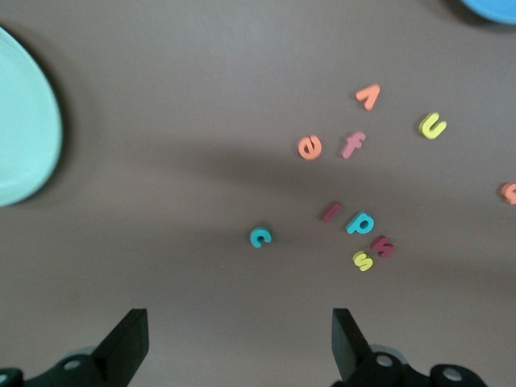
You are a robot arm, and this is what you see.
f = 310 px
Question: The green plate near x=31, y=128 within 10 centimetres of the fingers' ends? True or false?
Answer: false

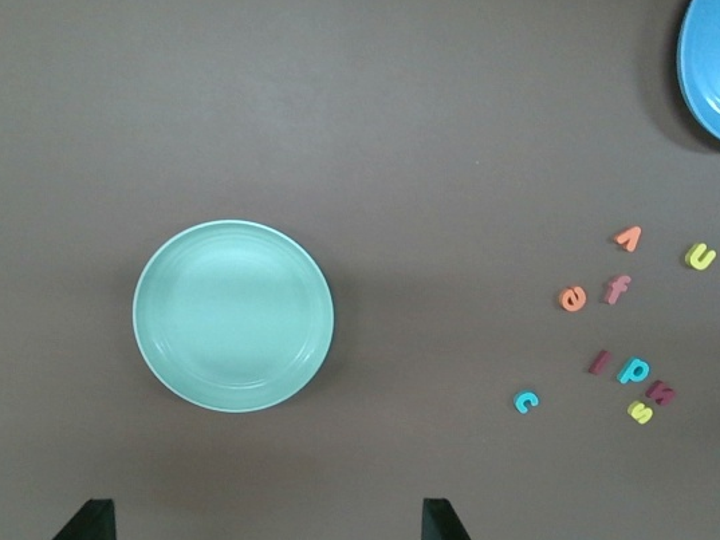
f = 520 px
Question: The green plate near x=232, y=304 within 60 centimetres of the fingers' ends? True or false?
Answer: true

